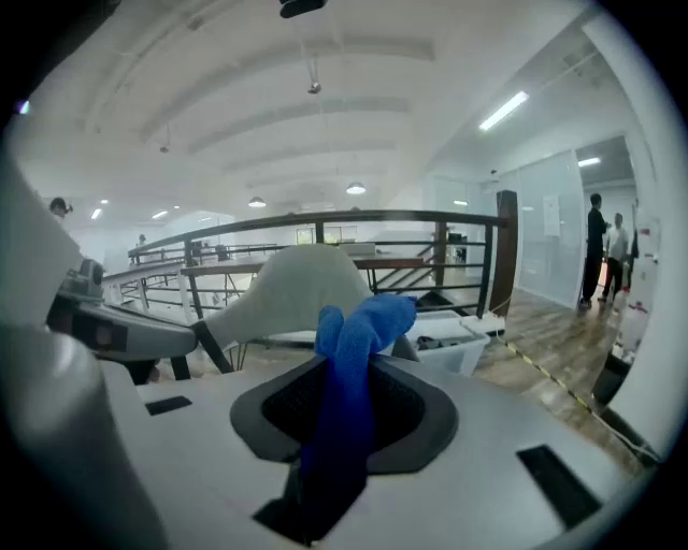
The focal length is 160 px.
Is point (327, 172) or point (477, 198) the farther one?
point (327, 172)

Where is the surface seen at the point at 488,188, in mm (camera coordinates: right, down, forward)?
(3246, -1959, 2741)

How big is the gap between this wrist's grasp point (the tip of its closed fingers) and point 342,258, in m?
0.372

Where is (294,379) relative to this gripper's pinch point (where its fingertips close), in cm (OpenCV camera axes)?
(-1.8, -0.2, -3.8)

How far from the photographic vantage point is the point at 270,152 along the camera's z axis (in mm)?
3447

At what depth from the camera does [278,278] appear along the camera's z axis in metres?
0.472

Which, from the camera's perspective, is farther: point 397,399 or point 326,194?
point 326,194

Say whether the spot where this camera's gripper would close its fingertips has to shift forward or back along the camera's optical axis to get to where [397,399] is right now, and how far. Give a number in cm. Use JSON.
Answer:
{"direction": "back", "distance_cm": 3.8}

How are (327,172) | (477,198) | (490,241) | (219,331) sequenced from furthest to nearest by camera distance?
(327,172)
(477,198)
(490,241)
(219,331)

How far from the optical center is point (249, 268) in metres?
0.526

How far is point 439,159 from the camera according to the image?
2.130m

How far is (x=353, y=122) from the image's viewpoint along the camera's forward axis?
2.798 meters

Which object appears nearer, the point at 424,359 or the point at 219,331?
the point at 219,331

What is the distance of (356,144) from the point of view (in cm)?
352.4

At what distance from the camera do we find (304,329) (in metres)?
0.494

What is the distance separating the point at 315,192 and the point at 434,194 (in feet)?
13.107

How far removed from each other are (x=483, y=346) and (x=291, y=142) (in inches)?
194.37

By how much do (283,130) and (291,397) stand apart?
4.490m

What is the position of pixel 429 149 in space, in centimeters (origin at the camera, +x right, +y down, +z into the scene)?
(132.5, -197.7, 204.3)

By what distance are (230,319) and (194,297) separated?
61.38 inches

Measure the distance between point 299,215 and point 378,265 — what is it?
2.735 ft

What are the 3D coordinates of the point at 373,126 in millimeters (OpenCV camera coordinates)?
(625, -3335, 2888)

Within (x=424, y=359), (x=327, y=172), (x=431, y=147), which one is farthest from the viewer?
(x=327, y=172)

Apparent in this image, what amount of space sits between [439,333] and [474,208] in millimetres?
3741

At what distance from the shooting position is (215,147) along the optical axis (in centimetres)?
265.8

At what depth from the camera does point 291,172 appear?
4517mm

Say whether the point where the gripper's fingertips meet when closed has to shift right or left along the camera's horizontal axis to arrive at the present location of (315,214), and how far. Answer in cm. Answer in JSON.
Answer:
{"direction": "left", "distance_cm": 20.5}
